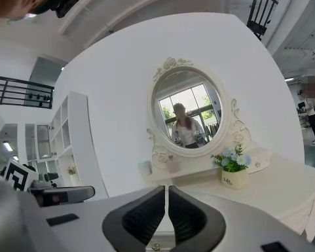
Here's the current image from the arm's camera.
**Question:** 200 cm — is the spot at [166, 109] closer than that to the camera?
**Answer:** Yes

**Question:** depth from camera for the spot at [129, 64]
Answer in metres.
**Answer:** Approx. 0.864 m

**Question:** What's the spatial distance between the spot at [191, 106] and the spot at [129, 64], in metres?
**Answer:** Approx. 0.694 m

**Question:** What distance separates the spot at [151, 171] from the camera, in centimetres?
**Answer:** Approx. 69.2 cm

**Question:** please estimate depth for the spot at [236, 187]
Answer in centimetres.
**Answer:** Approx. 28.2 cm

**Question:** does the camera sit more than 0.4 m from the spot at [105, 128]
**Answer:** Yes

